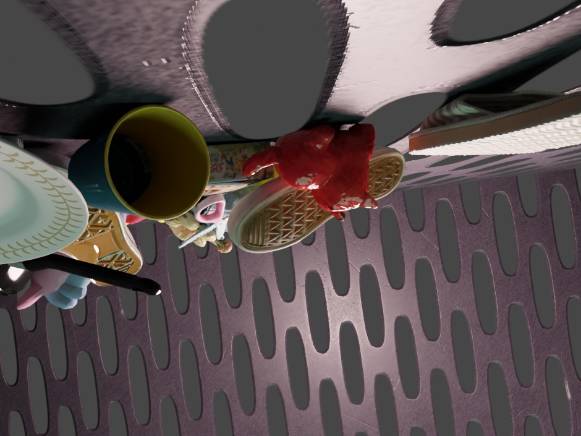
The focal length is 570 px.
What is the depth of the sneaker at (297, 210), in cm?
66.0
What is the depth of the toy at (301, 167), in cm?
55.5
